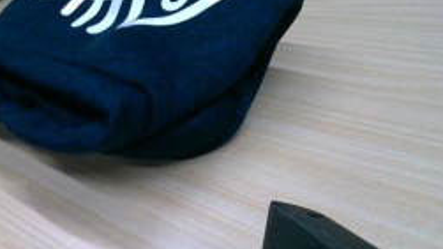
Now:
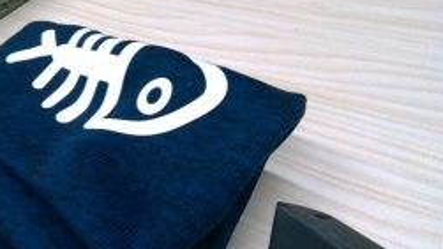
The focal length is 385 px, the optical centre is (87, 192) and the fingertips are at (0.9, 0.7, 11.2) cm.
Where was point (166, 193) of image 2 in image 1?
[196, 55]
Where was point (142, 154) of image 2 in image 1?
[171, 35]
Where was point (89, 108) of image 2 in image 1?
[116, 19]
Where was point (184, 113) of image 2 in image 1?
[205, 1]
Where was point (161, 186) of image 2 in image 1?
[191, 52]
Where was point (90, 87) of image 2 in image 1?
[115, 5]
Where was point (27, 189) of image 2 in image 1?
[72, 64]
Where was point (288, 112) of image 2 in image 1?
out of view
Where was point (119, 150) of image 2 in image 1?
[151, 33]
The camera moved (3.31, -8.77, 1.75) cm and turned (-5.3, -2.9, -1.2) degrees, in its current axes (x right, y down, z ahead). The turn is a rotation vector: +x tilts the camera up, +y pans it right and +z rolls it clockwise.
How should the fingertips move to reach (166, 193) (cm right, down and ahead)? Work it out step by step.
Same point in image 1: (196, 55)
Lens distortion: small
Without the rotation = (196, 55) rotated by (5.3, 2.9, 1.2) degrees = (225, 13)
Parallax in y = 13 − 193 = -180 px
Pixels from centre = 13 − 192 = -179 px
Depth = (focal length × move down − pixels from centre × move ahead) ÷ parallax = (385 × (-8.77) − (-179) × 1.75) ÷ (-180) = (-3376.45 − (-313.25)) ÷ (-180) = -3063.2 ÷ (-180) = 17.0 cm
Right of the camera = (x − centre x) × depth ÷ focal length = (166 − 87) × 17.0 ÷ 385 = 3.5 cm
Down from the camera = (y − centre y) × depth ÷ focal length = (193 − 192) × 17.0 ÷ 385 = 0.0 cm
Offset = (right, down, depth) − fingertips = (3.5, 0.0, 17.0) − (0.9, 0.7, 11.2) = (2.6, -0.7, 5.8) cm
Is that point where the fingertips would close? no
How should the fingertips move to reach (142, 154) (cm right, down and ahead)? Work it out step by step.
Same point in image 1: (171, 35)
Lens distortion: small
Without the rotation = (171, 35) rotated by (5.3, 2.9, 1.2) degrees = (200, -9)
Parallax in y = -9 − 154 = -163 px
Pixels from centre = -9 − 192 = -201 px
Depth = (focal length × move down − pixels from centre × move ahead) ÷ parallax = (385 × (-8.77) − (-201) × 1.75) ÷ (-163) = (-3376.45 − (-351.75)) ÷ (-163) = -3024.7 ÷ (-163) = 18.6 cm
Right of the camera = (x − centre x) × depth ÷ focal length = (142 − 87) × 18.6 ÷ 385 = 2.7 cm
Down from the camera = (y − centre y) × depth ÷ focal length = (154 − 192) × 18.6 ÷ 385 = -1.8 cm
Offset = (right, down, depth) − fingertips = (2.7, -1.8, 18.6) − (0.9, 0.7, 11.2) = (1.8, -2.5, 7.4) cm
Is that point where the fingertips would close? no
